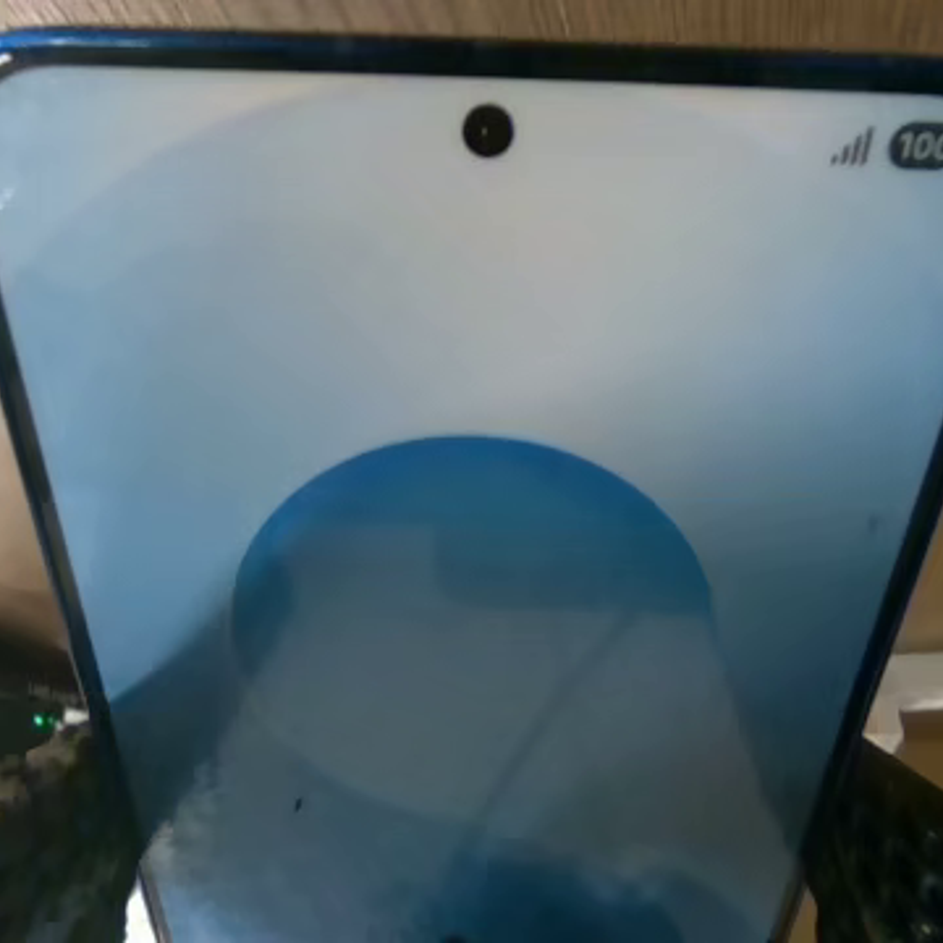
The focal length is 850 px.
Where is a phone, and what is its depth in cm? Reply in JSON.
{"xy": [496, 328], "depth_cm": 6.4}
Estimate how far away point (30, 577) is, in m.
0.375
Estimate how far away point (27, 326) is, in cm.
6.5
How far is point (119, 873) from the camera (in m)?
0.088
